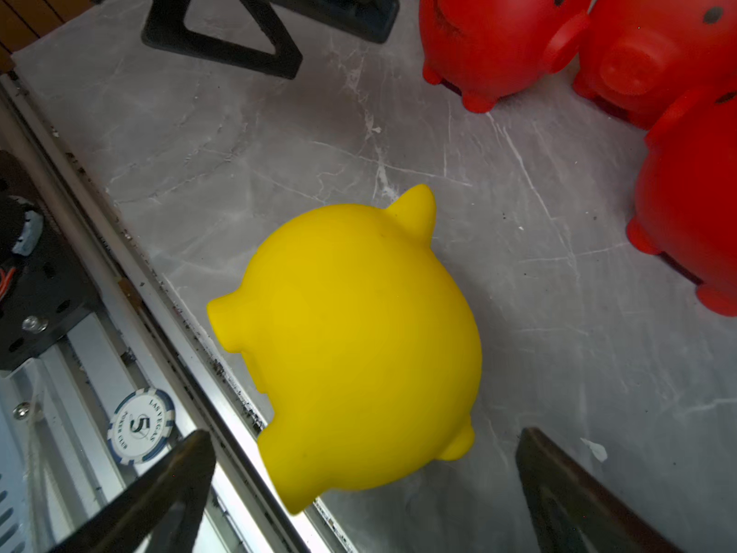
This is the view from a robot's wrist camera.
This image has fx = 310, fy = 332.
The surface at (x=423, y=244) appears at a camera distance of 0.135 metres.
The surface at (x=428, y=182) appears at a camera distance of 0.237 metres.
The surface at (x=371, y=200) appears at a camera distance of 0.236 metres.
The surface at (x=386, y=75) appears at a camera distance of 0.283 metres.
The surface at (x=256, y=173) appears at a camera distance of 0.254 metres.
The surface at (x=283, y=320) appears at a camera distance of 0.109 metres.
